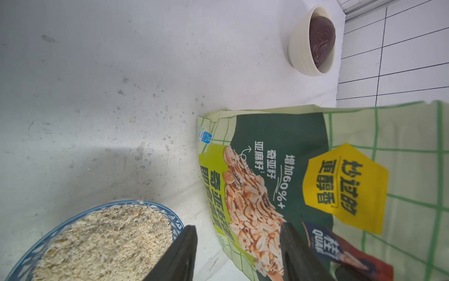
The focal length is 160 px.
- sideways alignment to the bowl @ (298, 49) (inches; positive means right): 5
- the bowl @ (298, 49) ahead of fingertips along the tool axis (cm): 26
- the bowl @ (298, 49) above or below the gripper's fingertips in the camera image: above
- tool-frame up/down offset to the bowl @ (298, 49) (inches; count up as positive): 4
